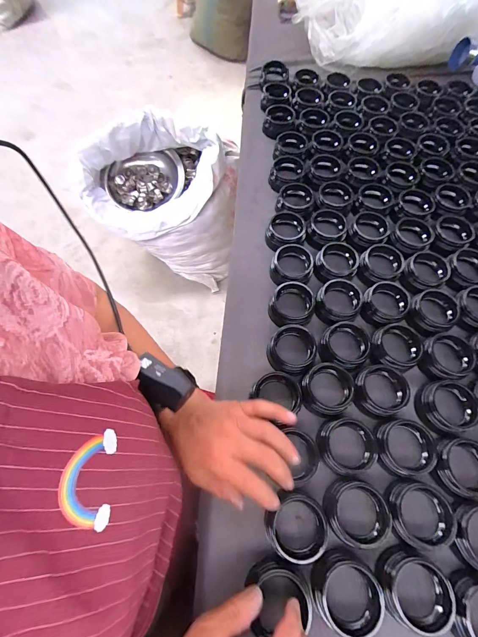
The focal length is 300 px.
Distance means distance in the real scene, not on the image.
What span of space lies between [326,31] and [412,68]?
0.776 feet

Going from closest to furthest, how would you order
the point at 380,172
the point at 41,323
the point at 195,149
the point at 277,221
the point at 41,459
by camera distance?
the point at 41,459
the point at 41,323
the point at 277,221
the point at 380,172
the point at 195,149

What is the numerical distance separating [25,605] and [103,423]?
10.3 centimetres

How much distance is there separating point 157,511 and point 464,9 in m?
1.095

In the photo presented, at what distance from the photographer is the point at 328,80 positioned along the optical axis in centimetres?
72.6

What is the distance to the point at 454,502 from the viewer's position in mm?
362

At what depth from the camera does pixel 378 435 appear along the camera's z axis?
0.386 m

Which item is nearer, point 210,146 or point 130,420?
point 130,420

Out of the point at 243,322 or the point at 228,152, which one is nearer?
the point at 243,322

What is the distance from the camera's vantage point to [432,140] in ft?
2.038

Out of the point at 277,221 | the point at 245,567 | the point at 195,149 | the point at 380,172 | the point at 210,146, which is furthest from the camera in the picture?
the point at 195,149

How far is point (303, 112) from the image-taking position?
655 millimetres

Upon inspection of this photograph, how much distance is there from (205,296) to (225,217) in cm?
33.1

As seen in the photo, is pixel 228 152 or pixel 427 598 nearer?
pixel 427 598

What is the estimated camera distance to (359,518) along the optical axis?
357mm

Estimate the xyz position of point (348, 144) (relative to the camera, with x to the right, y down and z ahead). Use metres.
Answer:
(0.220, -0.348, 0.611)

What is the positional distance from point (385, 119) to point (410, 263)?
1.239 feet

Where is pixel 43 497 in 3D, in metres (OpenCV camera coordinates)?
(-0.125, 0.114, 0.194)

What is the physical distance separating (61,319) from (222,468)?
19.8 centimetres

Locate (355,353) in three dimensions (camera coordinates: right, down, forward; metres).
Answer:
(0.164, 0.049, 0.431)

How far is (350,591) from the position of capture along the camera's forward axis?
328 millimetres

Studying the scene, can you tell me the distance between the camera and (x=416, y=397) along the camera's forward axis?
1.371 ft

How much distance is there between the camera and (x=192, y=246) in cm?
125.5
